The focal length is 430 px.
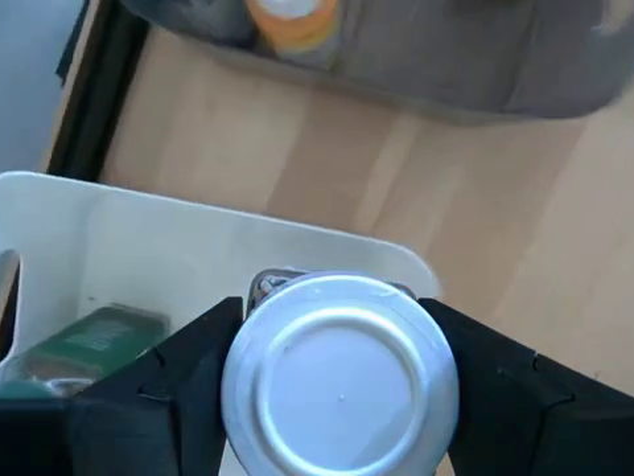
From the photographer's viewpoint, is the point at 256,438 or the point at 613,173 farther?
the point at 613,173

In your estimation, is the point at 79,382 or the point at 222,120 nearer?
the point at 79,382

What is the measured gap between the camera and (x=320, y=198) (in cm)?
24.4

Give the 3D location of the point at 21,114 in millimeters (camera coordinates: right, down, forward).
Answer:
(-786, -329, 1077)

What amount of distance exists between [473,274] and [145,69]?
22.0cm

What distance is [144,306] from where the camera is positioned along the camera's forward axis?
0.820 ft

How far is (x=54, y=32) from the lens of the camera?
3.447 ft

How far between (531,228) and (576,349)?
0.247ft

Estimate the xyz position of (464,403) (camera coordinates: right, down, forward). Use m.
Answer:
(0.028, 0.031, 0.082)

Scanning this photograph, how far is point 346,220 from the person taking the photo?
246 mm

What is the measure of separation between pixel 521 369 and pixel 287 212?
0.187 m

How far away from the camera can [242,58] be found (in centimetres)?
23.6

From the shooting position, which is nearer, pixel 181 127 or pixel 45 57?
pixel 181 127

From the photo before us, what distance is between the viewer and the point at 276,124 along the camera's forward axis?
240mm

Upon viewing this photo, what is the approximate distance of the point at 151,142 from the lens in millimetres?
243

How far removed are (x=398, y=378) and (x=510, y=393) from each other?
0.061 feet

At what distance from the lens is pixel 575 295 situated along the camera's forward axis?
9.73 inches

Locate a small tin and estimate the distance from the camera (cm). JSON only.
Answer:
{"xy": [338, 389], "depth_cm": 7.8}
